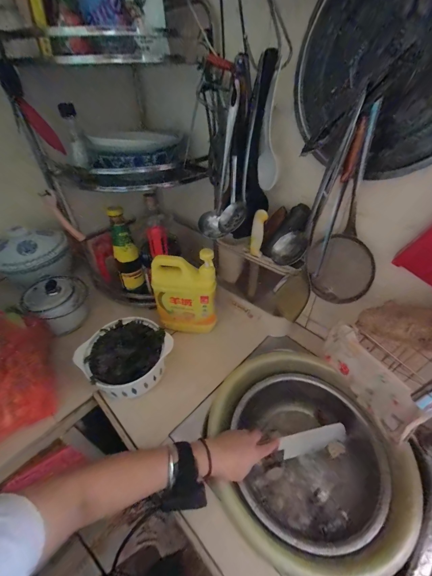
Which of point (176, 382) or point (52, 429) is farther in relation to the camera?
point (176, 382)

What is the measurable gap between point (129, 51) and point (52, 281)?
0.52 meters

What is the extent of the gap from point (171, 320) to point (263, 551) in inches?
17.83

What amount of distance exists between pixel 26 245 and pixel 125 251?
28.9 cm

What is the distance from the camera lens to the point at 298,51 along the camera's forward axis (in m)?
0.39

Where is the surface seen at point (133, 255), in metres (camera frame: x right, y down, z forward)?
(-0.219, -0.087, 0.669)

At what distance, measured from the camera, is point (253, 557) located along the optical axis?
381 mm

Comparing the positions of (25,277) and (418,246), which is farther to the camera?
(25,277)

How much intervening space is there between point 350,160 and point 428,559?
23.30 inches

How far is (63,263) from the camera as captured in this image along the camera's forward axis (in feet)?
2.48

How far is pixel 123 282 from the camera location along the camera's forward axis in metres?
0.71

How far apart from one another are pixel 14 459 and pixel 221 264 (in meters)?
0.61

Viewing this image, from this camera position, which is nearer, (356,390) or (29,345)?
(356,390)

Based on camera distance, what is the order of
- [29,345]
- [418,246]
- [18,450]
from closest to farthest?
[418,246]
[18,450]
[29,345]

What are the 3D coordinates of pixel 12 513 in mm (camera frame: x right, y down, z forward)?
(-198, 220, 246)

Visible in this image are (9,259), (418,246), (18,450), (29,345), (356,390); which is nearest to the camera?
(418,246)

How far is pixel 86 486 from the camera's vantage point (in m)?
0.33

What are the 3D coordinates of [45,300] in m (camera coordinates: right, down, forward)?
(-0.412, 0.030, 0.607)

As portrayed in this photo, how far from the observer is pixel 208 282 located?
0.56m

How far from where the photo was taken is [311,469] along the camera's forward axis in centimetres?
51.6

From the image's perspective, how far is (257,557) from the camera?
381mm

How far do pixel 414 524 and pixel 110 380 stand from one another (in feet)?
1.86

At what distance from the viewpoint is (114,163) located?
523mm
